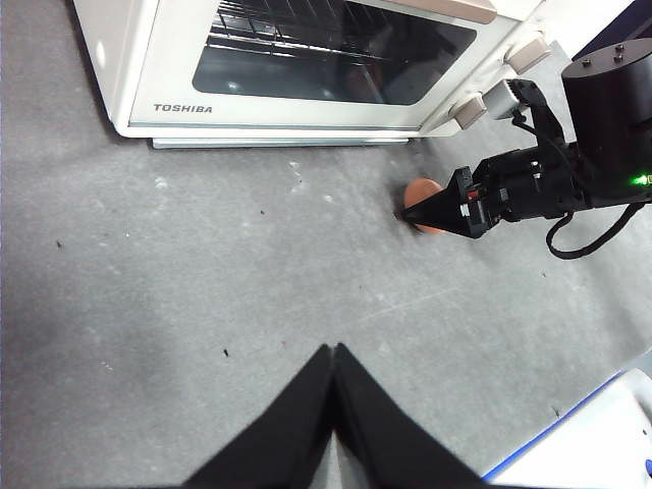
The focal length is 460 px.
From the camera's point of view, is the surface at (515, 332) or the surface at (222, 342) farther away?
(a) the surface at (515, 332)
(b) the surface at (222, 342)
a
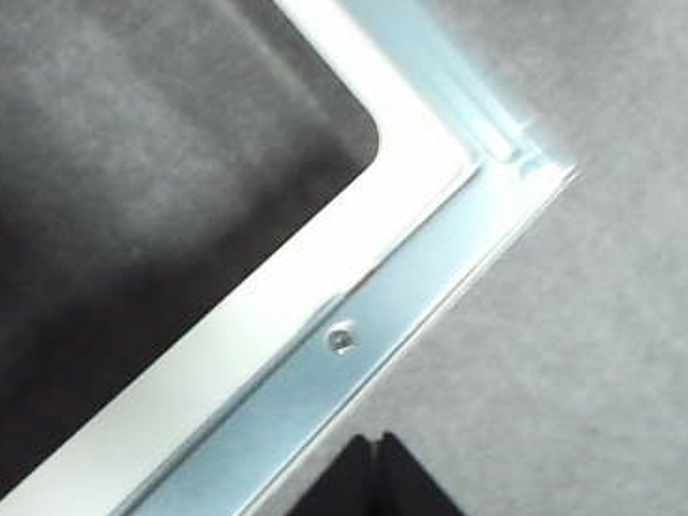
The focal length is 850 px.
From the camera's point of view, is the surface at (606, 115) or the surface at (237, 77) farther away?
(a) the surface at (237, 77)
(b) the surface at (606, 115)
b
